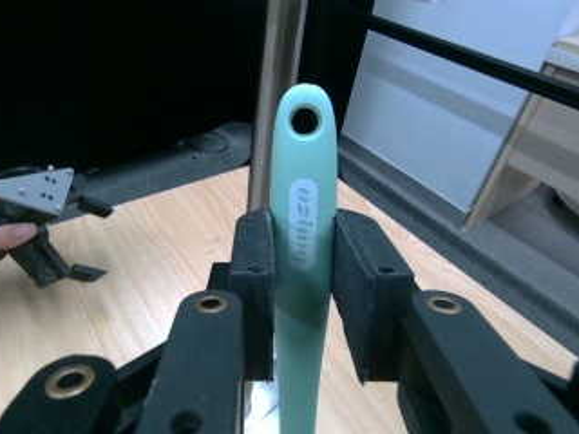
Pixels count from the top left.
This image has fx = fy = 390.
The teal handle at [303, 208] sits 10 centimeters from the camera.
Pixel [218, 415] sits 5 centimeters from the camera.
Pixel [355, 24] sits 138 centimeters from the camera.
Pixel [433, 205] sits 170 centimeters from the camera.
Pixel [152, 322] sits 47 centimeters from the camera.
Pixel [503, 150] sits 143 centimeters from the camera.
